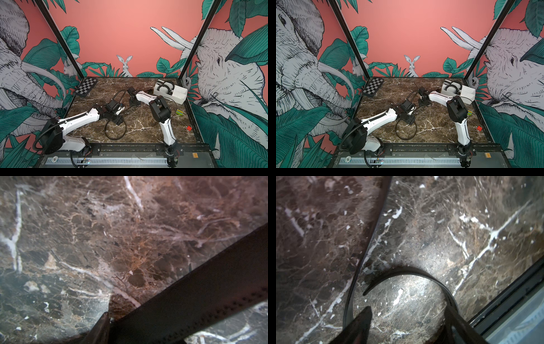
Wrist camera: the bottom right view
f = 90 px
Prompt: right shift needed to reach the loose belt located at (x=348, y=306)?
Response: No.

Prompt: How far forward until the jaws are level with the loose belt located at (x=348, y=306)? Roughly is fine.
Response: 0.04 m.

